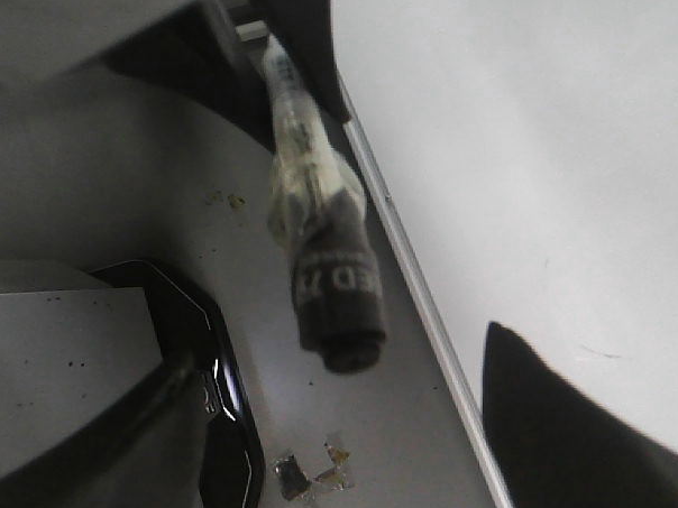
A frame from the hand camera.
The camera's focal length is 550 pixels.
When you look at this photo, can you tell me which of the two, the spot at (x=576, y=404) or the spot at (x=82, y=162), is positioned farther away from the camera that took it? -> The spot at (x=82, y=162)
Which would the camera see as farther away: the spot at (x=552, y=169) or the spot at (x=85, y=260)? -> The spot at (x=85, y=260)
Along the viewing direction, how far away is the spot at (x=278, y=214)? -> 148mm
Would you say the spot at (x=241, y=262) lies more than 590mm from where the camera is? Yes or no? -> Yes
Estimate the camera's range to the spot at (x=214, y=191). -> 1107mm
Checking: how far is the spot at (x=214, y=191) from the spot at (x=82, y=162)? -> 267mm
